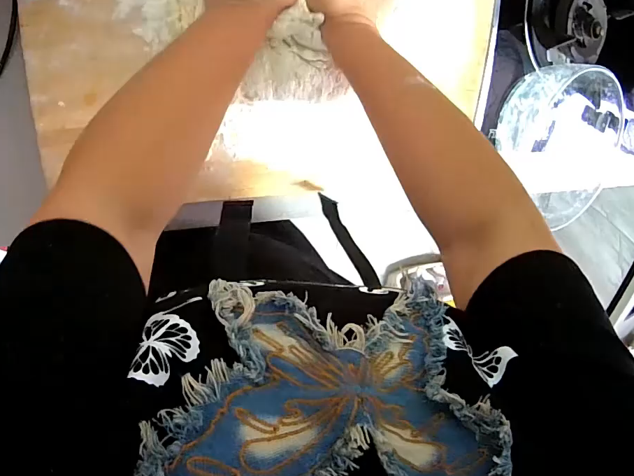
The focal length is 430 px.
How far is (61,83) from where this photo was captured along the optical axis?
1.194 ft

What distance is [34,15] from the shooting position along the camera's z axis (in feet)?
1.02

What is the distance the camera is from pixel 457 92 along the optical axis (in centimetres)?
54.3

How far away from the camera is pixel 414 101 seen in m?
0.34

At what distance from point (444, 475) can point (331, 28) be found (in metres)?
0.37

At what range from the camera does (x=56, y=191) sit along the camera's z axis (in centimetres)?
21.1

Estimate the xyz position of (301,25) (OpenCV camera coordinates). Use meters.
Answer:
(-0.007, -0.196, 0.366)

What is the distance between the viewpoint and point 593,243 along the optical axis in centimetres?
157.3

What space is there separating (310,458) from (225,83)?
0.27 metres

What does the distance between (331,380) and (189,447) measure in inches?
2.70

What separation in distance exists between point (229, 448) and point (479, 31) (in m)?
0.56

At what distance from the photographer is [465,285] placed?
0.31 meters

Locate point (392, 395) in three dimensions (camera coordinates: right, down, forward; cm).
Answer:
(4.0, 7.7, 20.2)

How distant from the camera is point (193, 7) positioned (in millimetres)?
346

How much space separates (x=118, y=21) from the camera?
35.4cm

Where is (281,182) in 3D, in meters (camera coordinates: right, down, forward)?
(-0.044, -0.070, 0.539)
